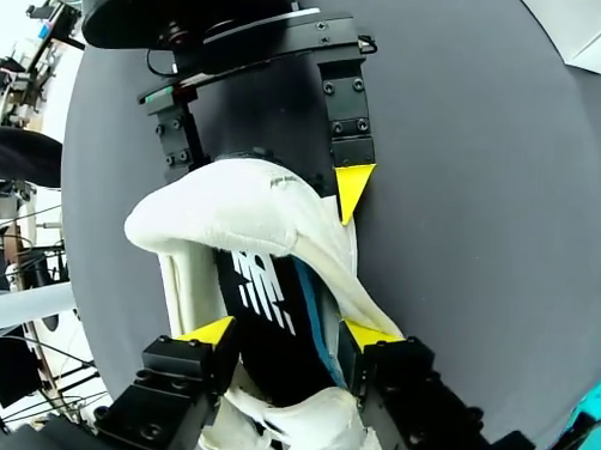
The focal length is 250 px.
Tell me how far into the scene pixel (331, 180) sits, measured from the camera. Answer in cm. 16.0 centimeters
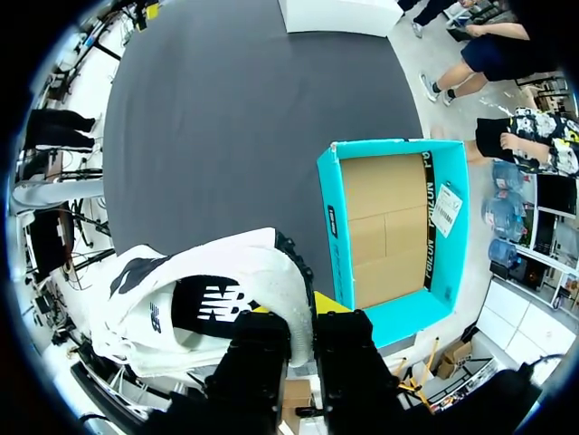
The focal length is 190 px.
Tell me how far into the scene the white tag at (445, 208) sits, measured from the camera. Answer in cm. 35.3 centimeters
